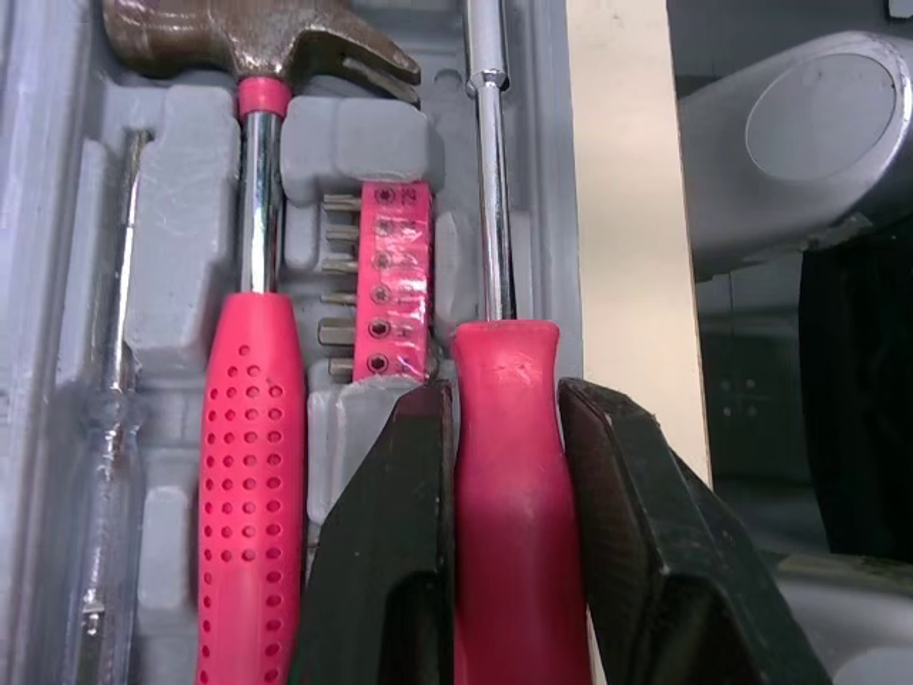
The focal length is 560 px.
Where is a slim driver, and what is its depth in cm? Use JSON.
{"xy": [107, 471], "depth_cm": 11.6}
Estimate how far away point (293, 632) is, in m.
0.113
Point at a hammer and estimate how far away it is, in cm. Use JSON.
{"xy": [256, 430], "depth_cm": 11.5}
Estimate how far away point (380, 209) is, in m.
0.127
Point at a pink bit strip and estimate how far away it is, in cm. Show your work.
Position in the image: (383, 284)
Edges: (390, 375), (400, 182)
Size in the image = sqrt((400 - 390)^2 + (375 - 182)^2) = 193 px
Physical size ≈ 4.4 cm
Depth = focal length * physical size / size in the image = 560 * 4.4 / 193 = 12.8 cm
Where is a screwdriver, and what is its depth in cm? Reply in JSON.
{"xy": [504, 344], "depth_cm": 9.0}
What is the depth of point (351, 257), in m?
0.133
